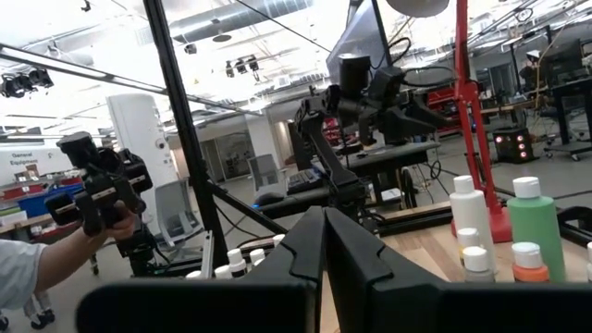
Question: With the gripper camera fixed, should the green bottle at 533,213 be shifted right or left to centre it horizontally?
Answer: left

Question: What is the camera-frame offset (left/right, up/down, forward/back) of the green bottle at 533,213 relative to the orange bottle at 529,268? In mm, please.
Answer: 26 mm right, 60 mm up and 28 mm forward

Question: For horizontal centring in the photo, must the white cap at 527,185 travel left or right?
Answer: left

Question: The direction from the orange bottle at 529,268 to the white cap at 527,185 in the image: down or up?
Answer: up

